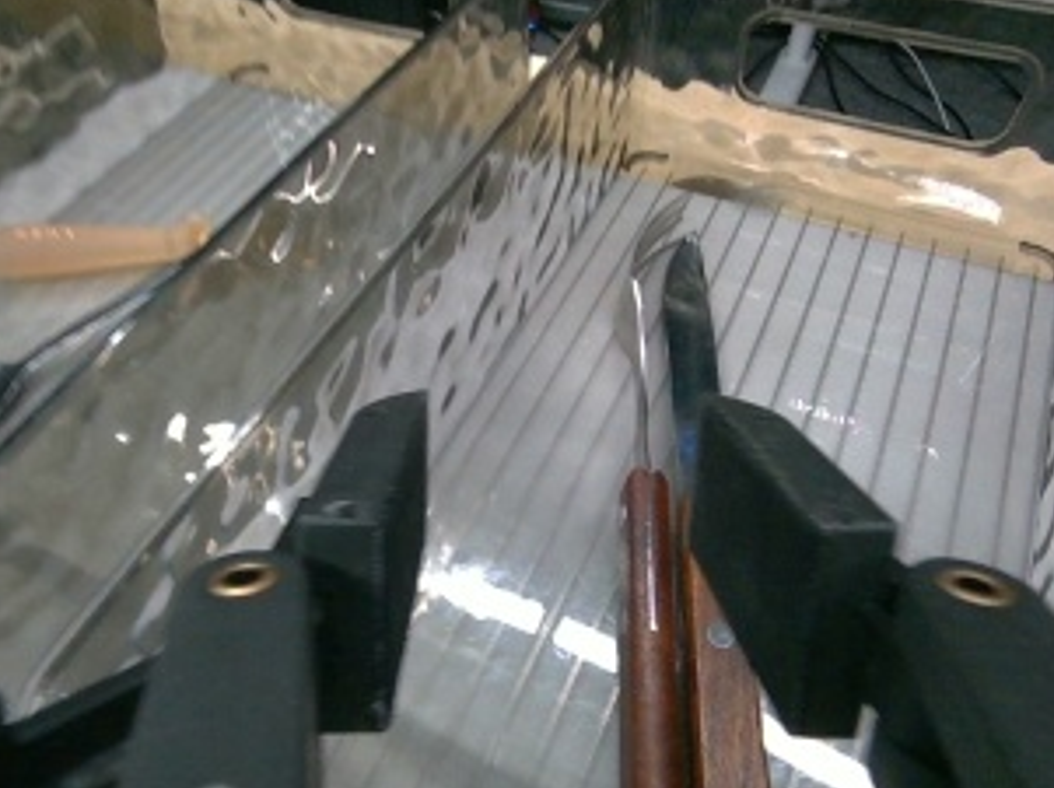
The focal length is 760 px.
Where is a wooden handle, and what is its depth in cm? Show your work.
Pixel: (653, 709)
Edges: (621, 642), (677, 642)
Apparent size = 677 - 621 = 56 px
Actual size ≈ 1.2 cm
Depth = focal length · actual size / apparent size = 760 · 1.2 / 56 = 16.3 cm
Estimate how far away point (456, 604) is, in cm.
19.1
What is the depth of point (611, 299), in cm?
24.8
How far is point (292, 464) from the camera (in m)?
0.149
